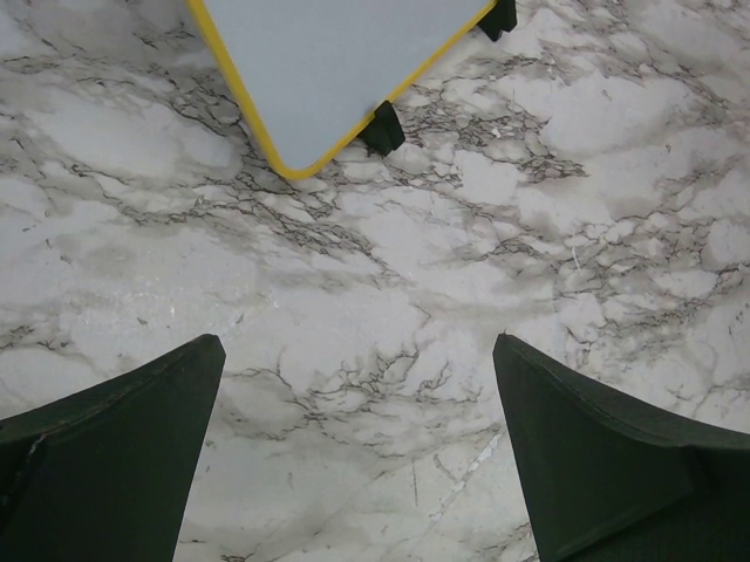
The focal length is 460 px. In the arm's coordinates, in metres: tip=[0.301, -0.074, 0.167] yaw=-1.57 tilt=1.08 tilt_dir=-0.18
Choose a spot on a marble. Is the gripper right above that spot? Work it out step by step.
Marble: pixel (560, 205)
Where the gripper would land: (291, 357)
Offset right in the picture ≈ 0.214 m
Offset up in the picture ≈ 0.124 m
Picture right, in the arm's axes = (cos(yaw), sin(yaw)) = (cos(-1.57), sin(-1.57)) = (0.001, -1.000)
Picture up, in the arm's axes = (-sin(yaw), cos(yaw)) = (1.000, 0.001)
Move = offset right · picture right + offset up · picture up = 0.214 · (0.001, -1.000) + 0.124 · (1.000, 0.001) = (0.124, -0.214) m
Goal = tip + move = (0.301, -0.074) + (0.124, -0.214) = (0.425, -0.288) m
Length of the move = √(0.124² + (-0.214)²) = 0.247 m
Lined up (within 0.02 m)? 0.247 ≥ 0.02, so no
